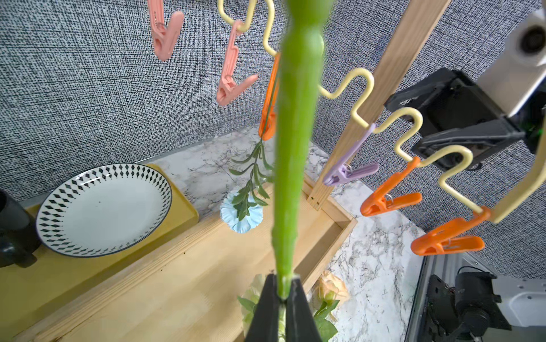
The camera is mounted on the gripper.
camera to pixel (x=330, y=190) distance pls
[cm]
approx. 49.5 centimeters

camera to pixel (x=105, y=259) distance pls
[cm]
approx. 33.9 centimeters

camera to pixel (x=62, y=286) distance pls
[cm]
approx. 30.3 centimeters

camera to pixel (x=361, y=241) distance pls
[cm]
approx. 53.7 centimeters

